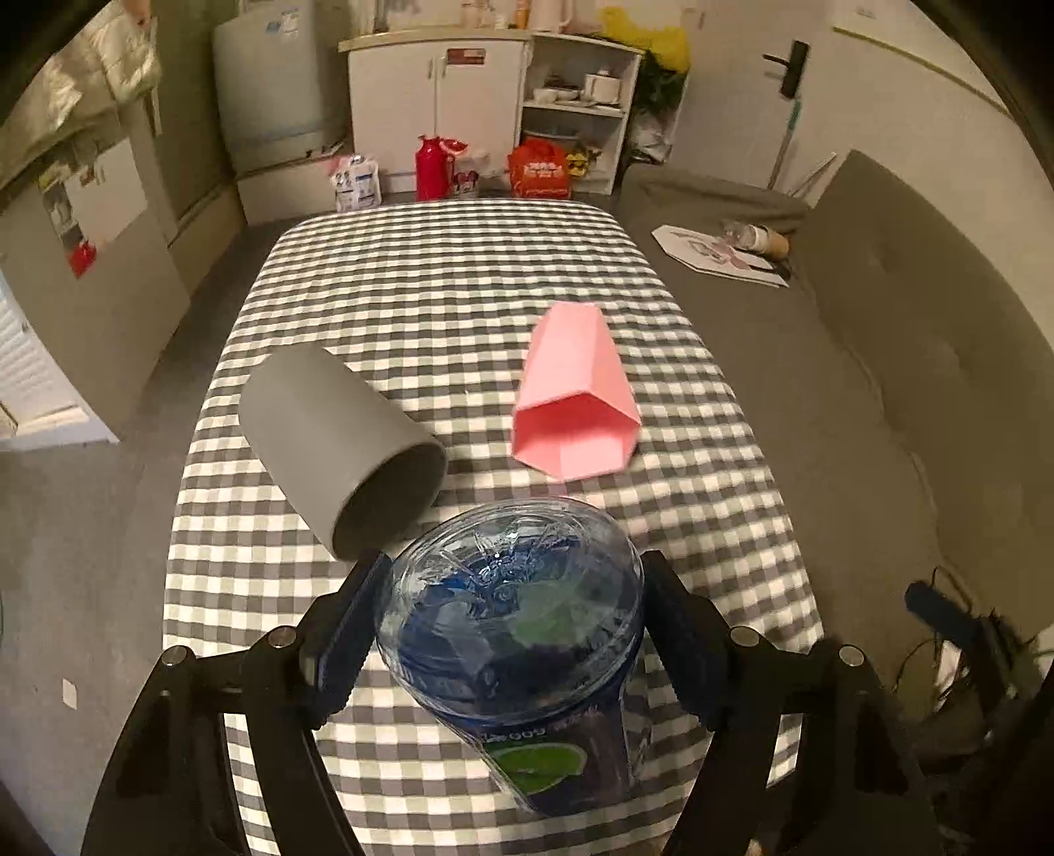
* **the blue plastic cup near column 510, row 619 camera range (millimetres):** 79
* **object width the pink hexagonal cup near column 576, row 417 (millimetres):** 57
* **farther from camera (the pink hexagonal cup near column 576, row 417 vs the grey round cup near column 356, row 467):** pink hexagonal cup
